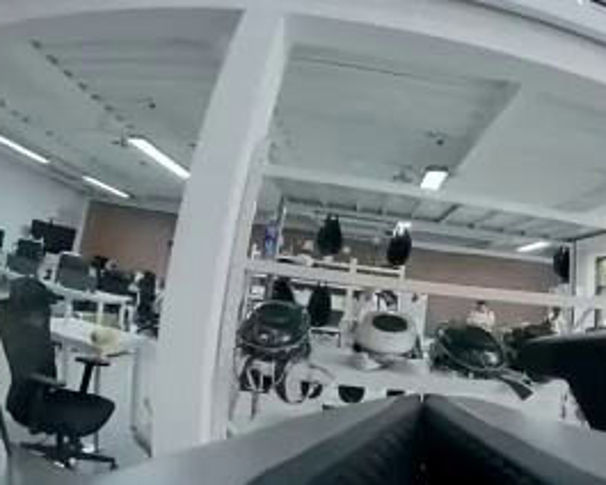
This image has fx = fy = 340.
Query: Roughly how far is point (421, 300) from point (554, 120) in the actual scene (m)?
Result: about 4.70 m
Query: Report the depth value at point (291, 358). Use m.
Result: about 1.48 m
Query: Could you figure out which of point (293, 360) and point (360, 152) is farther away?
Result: point (360, 152)
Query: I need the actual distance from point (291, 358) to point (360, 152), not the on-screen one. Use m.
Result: about 2.57 m
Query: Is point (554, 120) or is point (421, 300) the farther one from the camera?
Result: point (421, 300)
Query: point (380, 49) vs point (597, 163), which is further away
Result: point (597, 163)
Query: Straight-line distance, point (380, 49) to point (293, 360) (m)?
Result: about 1.58 m
